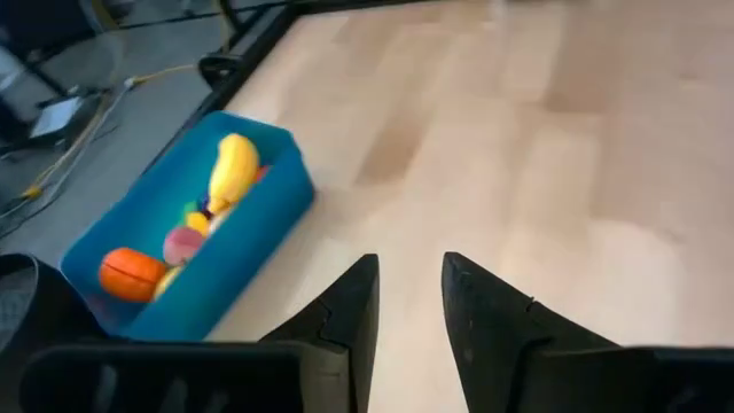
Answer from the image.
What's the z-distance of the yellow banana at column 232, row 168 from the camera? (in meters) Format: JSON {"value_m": 0.309}
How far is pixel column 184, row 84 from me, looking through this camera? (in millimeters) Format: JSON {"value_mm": 2670}
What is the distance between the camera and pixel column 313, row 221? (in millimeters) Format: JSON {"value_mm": 321}
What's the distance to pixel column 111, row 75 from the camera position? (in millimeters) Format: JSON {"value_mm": 3232}
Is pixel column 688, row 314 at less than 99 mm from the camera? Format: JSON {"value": false}
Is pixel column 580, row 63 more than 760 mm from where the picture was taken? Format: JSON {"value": false}
